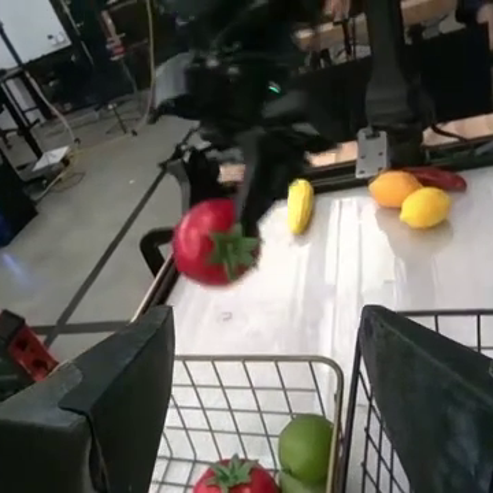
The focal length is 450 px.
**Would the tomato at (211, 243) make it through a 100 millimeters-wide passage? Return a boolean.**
True

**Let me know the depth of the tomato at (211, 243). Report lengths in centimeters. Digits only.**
33.2

